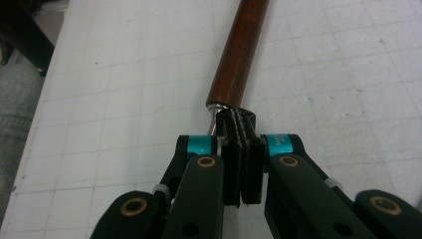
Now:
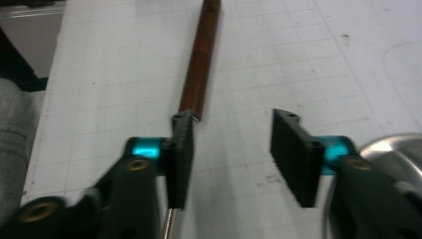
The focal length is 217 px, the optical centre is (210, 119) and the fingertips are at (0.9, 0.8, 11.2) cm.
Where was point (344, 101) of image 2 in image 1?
out of view
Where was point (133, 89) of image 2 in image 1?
[140, 69]
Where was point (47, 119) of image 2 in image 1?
[45, 105]
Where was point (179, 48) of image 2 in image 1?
[198, 18]
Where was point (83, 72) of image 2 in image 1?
[86, 50]
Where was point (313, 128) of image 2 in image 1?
[381, 124]
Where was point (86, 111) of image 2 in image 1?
[85, 95]
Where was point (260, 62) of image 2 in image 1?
[302, 32]
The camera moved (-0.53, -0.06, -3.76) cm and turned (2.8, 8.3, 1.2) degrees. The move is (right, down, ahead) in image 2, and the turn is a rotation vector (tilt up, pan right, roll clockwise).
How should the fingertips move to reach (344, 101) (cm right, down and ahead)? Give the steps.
Same point in image 1: out of view, so can't triangulate
Depth by eye ~ 16.1 cm
Right of the camera ~ 10.1 cm
Down from the camera ~ -1.4 cm
Offset = (right, down, depth) - fingertips = (10.1, -1.4, 16.1) - (0.9, 0.8, 11.2) = (9.2, -2.2, 4.9) cm
Would the fingertips close on that exact spot? no
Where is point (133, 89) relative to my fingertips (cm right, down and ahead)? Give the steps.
Same point in image 1: (140, 69)
Lens distortion: small
With the camera's turn undone = (140, 69) rotated by (-2.8, -8.3, -1.2) degrees = (103, 79)
Parallax in x = 103 - 133 = -30 px
Pixels from centre = 103 - 210 = -107 px
Depth = (focal length * move right - pixels from centre * move ahead) / parallax = (217 * (-0.53) - (-107) * (-3.76)) / (-30) = (-115.01 - 402.32) / (-30) = -517.33 / (-30) = 17.2 cm
Right of the camera = (x - centre x) * depth / focal length = (133 - 210) * 17.2 / 217 = -6.1 cm
Down from the camera = (y - centre y) * depth / focal length = (89 - 119) * 17.2 / 217 = -2.4 cm
Offset = (right, down, depth) - fingertips = (-6.1, -2.4, 17.2) - (0.9, 0.8, 11.2) = (-7.0, -3.2, 6.0) cm
Would the fingertips close on that exact spot? no
